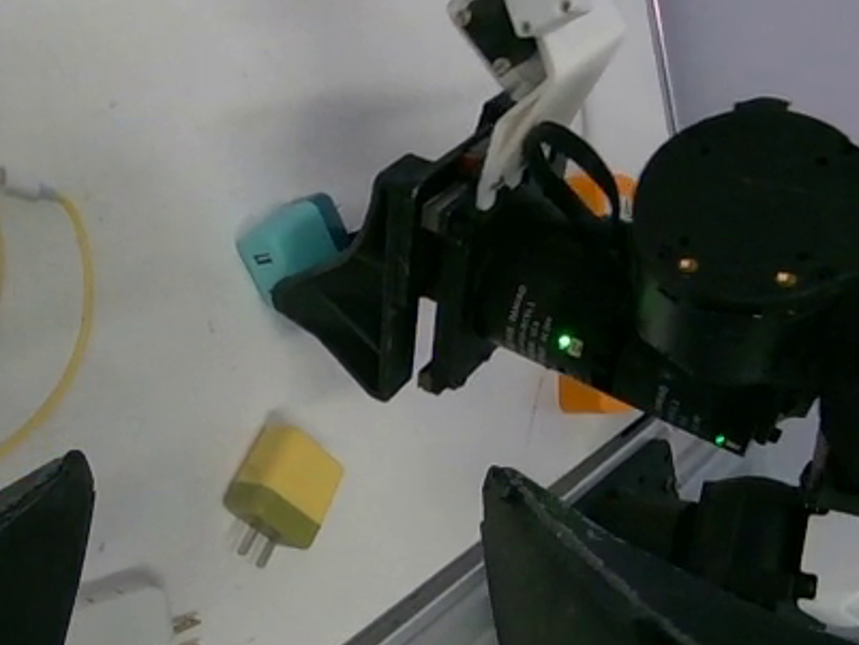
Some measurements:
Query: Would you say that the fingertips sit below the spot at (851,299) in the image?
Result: yes
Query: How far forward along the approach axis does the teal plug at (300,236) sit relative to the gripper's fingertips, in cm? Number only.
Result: 21
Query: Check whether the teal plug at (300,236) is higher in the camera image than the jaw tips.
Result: yes
